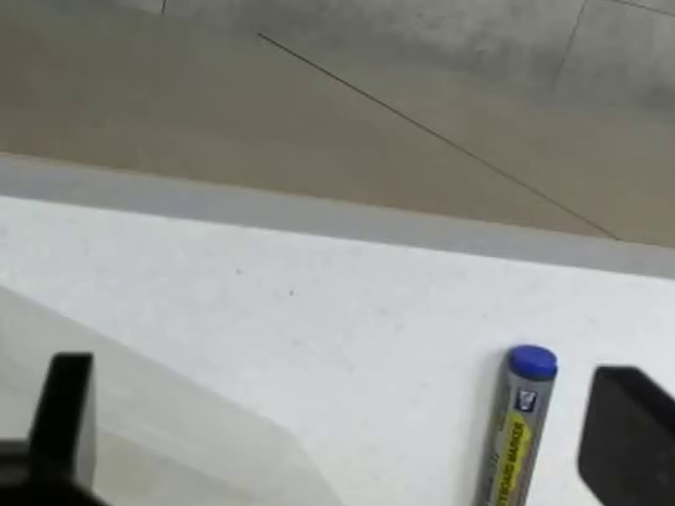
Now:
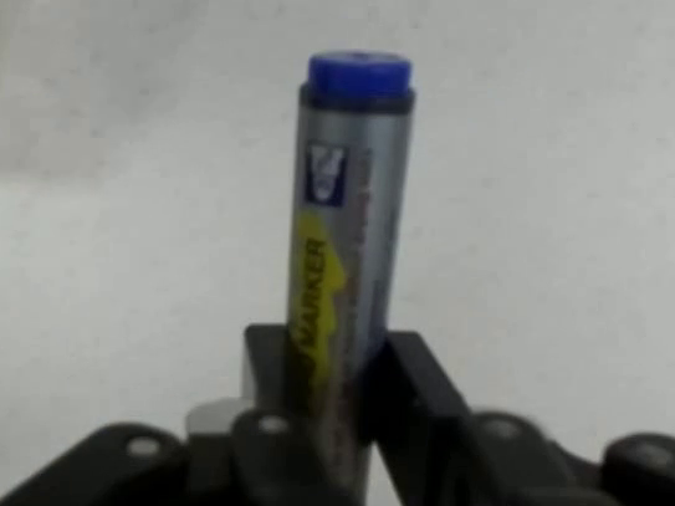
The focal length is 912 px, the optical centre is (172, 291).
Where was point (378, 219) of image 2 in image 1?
moved
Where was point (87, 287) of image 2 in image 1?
out of view
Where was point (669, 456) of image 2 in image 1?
on the gripper
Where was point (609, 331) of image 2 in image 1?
out of view
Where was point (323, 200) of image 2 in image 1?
moved
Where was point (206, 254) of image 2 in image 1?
out of view
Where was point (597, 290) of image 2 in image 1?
out of view
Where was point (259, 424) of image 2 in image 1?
on the gripper
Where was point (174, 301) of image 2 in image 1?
out of view
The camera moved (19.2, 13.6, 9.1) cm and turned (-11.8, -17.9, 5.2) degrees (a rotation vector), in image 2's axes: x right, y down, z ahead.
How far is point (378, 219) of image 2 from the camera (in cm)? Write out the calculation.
Match in image 1: it moved, so can't triangulate
Depth by eye ≈ 14.7 cm
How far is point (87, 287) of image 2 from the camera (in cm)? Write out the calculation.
Match in image 1: out of view, so can't triangulate
Depth by eye ≈ 37.1 cm
